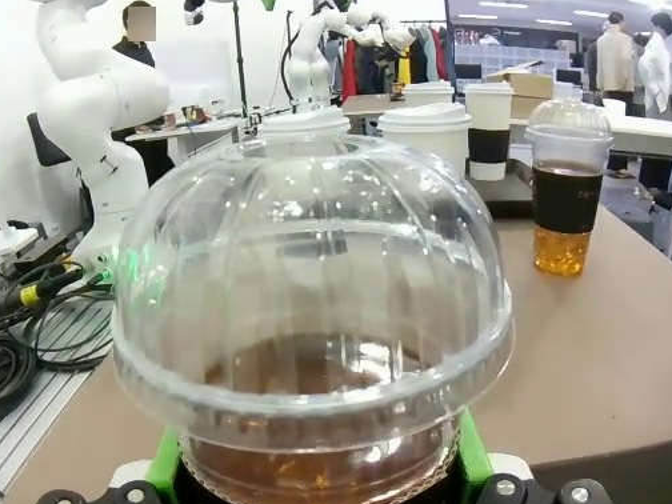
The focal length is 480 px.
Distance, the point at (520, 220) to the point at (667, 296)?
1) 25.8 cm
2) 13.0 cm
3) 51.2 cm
1
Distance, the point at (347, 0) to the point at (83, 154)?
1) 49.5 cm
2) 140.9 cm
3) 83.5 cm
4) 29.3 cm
1
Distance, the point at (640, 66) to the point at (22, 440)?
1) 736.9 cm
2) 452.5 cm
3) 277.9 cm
2
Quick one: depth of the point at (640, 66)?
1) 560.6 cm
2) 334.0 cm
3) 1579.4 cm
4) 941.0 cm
2
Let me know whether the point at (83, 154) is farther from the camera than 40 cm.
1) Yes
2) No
1
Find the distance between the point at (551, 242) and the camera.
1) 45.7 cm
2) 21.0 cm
1
